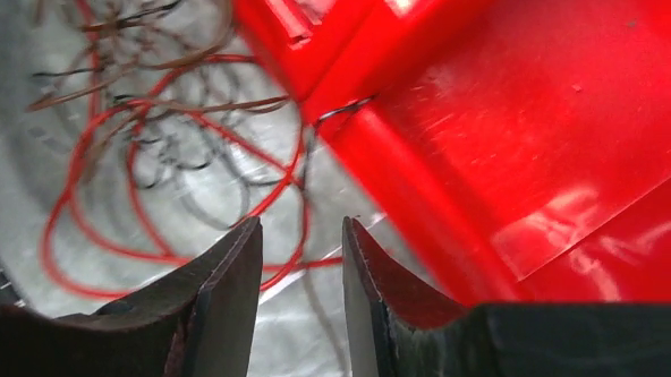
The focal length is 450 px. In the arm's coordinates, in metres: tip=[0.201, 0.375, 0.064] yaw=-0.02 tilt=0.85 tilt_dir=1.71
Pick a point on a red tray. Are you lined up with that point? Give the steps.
Red tray: pixel (503, 30)
Spot straight below the gripper: (325, 211)
Offset right in the picture ≈ 0.073 m
Offset up in the picture ≈ 0.074 m
Picture right, in the arm's axes = (cos(yaw), sin(yaw)) = (cos(-0.02), sin(-0.02)) = (1.000, -0.020)
Picture up, in the arm's axes = (-sin(yaw), cos(yaw)) = (0.020, 1.000)
Move = offset right × picture right + offset up × picture up = 0.073 × (1.000, -0.020) + 0.074 × (0.020, 1.000) = (0.074, 0.073) m
New position = tip + move = (0.201, 0.375) + (0.074, 0.073) = (0.275, 0.448) m
Length of the move = √(0.074² + 0.073²) = 0.104 m
Lined up (within 0.02 m)? 0.104 ≥ 0.02, so no
